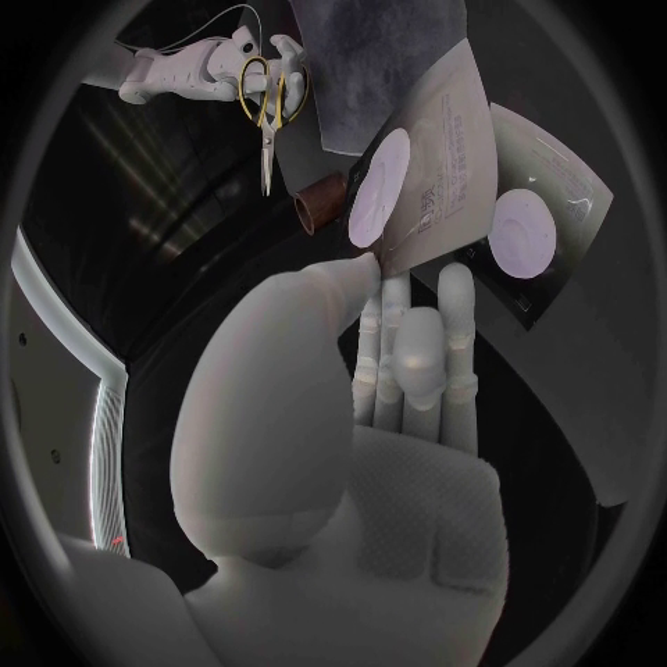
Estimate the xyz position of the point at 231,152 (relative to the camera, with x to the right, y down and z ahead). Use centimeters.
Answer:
(-62.1, -87.0, 81.8)

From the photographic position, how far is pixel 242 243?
118.4 centimetres

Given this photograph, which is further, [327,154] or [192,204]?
[192,204]

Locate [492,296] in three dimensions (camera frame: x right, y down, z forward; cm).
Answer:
(21.4, -4.2, 20.2)

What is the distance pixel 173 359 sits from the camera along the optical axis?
2.894 feet

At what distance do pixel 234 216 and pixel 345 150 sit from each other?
111.8 cm

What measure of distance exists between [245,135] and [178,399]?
123.8cm

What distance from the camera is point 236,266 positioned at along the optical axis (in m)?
1.096

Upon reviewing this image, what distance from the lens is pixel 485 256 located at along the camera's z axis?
184 millimetres

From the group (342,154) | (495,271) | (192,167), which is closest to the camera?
(495,271)

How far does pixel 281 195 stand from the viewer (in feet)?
3.816

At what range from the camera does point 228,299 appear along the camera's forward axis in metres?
0.974

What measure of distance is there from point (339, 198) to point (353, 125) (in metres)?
0.126

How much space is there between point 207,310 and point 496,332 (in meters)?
1.271

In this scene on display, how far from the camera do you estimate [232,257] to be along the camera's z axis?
1.150 meters

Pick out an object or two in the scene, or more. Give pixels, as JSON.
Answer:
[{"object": "scissors", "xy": [266, 104]}, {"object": "dark packet", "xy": [534, 229]}]

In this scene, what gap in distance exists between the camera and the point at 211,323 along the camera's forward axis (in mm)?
924

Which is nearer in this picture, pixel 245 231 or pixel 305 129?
pixel 305 129
